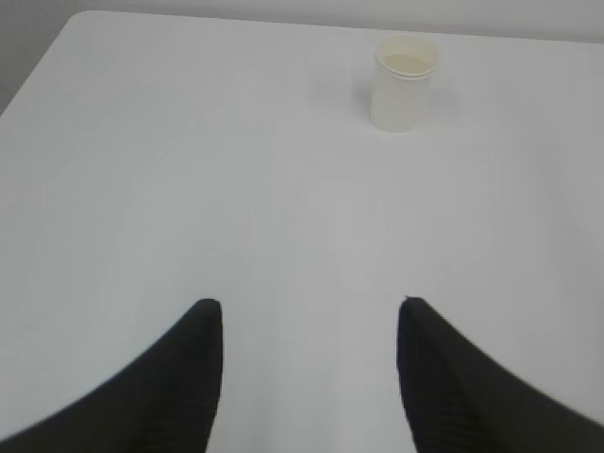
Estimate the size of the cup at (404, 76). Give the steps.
Physical size ≈ 10.3 cm
Opposite edges: (400, 131), (408, 36)
Size in the image = sqrt((408 - 400)^2 + (131 - 36)^2) = 95 px
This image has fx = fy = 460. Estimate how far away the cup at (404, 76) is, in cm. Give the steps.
Depth = focal length * physical size / size in the image = 460 * 10.3 / 95 = 49.9 cm
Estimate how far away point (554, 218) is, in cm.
47.7
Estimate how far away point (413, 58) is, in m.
0.514
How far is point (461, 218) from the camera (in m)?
0.472
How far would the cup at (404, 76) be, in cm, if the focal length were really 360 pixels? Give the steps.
Depth = focal length * physical size / size in the image = 360 * 10.3 / 95 = 39.0 cm
